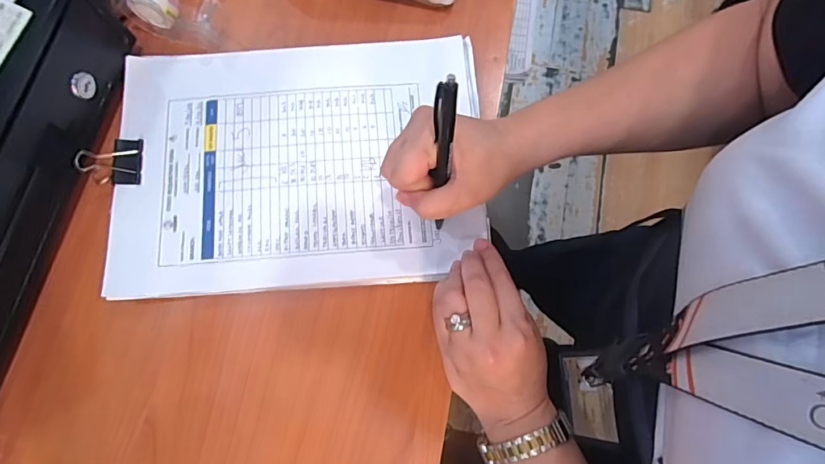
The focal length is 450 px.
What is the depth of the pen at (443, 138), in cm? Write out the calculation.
Opposite edges: (447, 75), (438, 188)
Actual size across the line of sight ≈ 7.7 cm
Size in the image = sqrt((447 - 438)^2 + (188 - 75)^2) = 113 px
Depth = focal length * actual size / size in the image = 450 * 7.7 / 113 = 30.7 cm
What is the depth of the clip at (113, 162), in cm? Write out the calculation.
Opposite edges: (71, 161), (142, 163)
Actual size across the line of sight ≈ 5.8 cm
Size in the image = sqrt((142 - 71)^2 + (163 - 161)^2) = 71 px
Depth = focal length * actual size / size in the image = 450 * 5.8 / 71 = 36.8 cm
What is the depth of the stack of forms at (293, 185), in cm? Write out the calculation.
Opposite edges: (108, 231), (485, 208)
Actual size across the line of sight ≈ 31.7 cm
Size in the image = sqrt((485 - 108)^2 + (231 - 208)^2) = 378 px
Depth = focal length * actual size / size in the image = 450 * 31.7 / 378 = 37.7 cm
